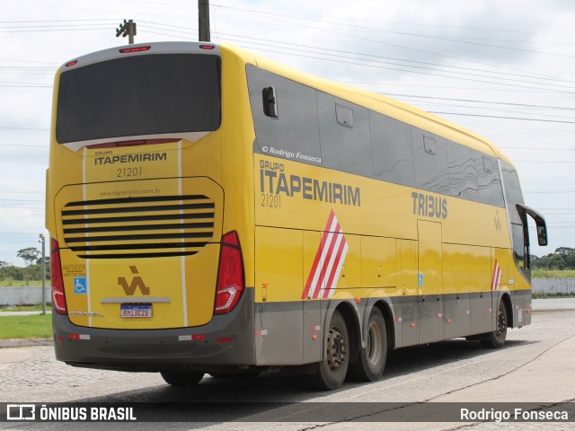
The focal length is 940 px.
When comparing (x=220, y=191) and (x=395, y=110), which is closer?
(x=220, y=191)

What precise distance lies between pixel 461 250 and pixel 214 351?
26.7ft

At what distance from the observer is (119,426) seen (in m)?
9.77

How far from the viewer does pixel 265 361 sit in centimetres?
1059

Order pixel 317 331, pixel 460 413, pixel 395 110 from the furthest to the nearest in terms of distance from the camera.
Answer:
pixel 395 110
pixel 317 331
pixel 460 413

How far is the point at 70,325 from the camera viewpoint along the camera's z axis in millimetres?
11016

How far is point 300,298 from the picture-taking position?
11438 mm

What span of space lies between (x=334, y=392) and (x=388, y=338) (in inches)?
89.4

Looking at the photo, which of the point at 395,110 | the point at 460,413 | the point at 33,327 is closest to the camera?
the point at 460,413

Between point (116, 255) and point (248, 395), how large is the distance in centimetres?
284

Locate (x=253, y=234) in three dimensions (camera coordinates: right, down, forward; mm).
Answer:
(-376, 216, 10469)

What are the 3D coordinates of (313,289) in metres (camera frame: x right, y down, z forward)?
(0.32, 0.93, 11.77)

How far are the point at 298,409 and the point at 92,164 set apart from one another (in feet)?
12.2

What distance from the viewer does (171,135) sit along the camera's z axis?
10.6 m

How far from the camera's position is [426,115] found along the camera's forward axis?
16.6 meters

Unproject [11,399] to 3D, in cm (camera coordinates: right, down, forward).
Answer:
(-355, 236, 1203)

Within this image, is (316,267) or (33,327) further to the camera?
(33,327)

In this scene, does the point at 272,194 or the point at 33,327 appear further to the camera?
the point at 33,327

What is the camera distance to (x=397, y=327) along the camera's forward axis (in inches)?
563

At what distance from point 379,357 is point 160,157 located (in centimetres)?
501

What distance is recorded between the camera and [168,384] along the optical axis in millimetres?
13703

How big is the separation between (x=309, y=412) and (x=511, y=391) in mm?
2772

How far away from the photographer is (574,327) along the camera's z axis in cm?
2505
